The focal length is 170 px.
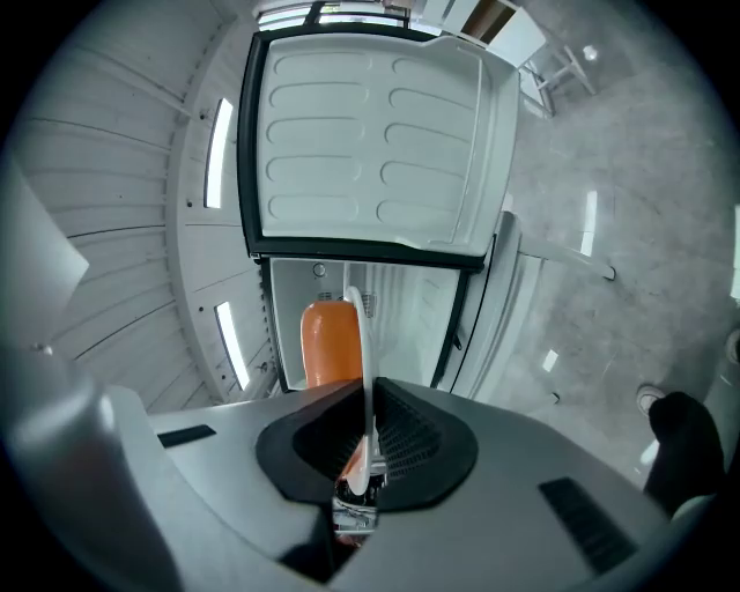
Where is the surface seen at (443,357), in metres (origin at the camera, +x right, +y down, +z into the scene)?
(0.202, 0.178, 0.457)

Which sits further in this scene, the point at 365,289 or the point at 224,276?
the point at 224,276

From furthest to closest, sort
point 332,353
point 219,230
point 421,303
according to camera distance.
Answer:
point 219,230, point 421,303, point 332,353

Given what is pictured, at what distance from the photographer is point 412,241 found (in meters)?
0.27

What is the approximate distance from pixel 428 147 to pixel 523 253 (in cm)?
28.7

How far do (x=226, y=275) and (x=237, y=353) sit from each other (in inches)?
43.13

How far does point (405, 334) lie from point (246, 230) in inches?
23.34

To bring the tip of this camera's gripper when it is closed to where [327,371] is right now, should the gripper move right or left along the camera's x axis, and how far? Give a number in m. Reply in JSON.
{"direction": "left", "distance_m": 0.024}

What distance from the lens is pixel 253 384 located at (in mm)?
2659

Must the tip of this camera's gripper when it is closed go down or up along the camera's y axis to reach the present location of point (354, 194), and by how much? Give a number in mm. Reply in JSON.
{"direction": "up", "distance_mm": 207}

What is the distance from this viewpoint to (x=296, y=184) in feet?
0.76

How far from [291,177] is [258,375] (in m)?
3.81

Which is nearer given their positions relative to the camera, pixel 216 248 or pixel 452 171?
pixel 452 171

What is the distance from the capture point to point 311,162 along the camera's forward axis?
0.709ft

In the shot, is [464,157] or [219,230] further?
[219,230]

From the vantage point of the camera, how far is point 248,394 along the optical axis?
243.2 cm

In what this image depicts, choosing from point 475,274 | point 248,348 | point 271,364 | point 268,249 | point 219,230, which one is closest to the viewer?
point 268,249

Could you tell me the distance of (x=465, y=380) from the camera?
401mm

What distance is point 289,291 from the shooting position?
0.43m

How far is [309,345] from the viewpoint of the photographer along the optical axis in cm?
11.7

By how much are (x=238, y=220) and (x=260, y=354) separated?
2.49 metres

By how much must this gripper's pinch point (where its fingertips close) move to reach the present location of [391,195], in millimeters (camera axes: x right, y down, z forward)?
(37, -206, 141)

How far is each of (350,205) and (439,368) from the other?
18.73 inches

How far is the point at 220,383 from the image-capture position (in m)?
1.63

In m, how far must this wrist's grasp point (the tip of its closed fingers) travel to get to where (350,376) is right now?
0.01

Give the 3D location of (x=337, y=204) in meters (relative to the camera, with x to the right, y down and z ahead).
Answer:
(-0.054, -0.142, 0.251)

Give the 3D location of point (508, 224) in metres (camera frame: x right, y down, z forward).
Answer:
(0.270, -0.139, 0.281)
